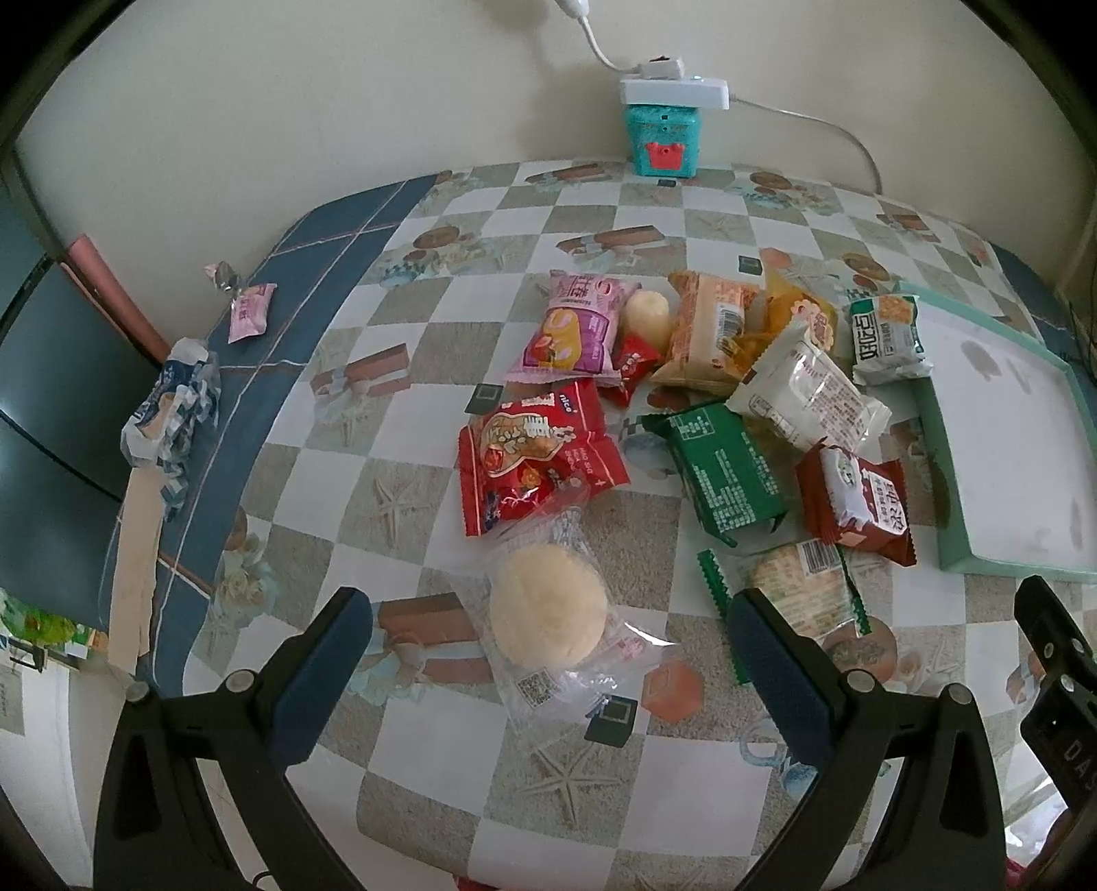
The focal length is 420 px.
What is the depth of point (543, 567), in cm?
17.5
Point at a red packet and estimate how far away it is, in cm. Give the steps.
Position in the image: (515, 453)
Endpoints: (460, 480), (605, 429)
Apparent size = √((605 − 460)² + (480 − 429)²) = 154 px
Physical size ≈ 8.5 cm
Distance from the camera = focal length × physical size ÷ apparent size = 420 × 8.5 ÷ 154 = 23.2 cm
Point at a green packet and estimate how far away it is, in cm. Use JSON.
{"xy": [733, 486], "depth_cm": 18.9}
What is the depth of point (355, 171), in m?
0.481
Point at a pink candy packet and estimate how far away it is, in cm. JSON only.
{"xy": [573, 341], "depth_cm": 23.4}
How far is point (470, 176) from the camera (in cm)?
44.4
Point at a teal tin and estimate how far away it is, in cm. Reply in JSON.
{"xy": [664, 134], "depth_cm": 32.8}
